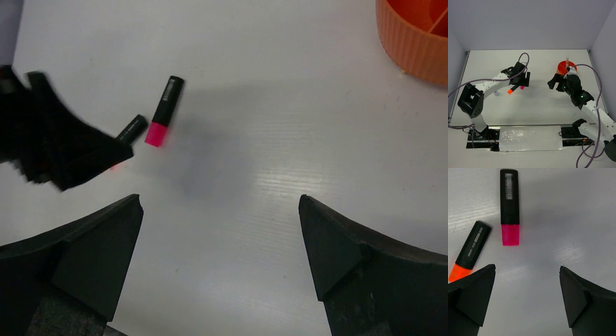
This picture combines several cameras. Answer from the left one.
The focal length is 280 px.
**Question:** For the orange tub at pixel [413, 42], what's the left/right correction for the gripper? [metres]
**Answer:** Right: 0.141 m

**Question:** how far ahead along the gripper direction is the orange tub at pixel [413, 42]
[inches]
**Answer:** 4.7 in

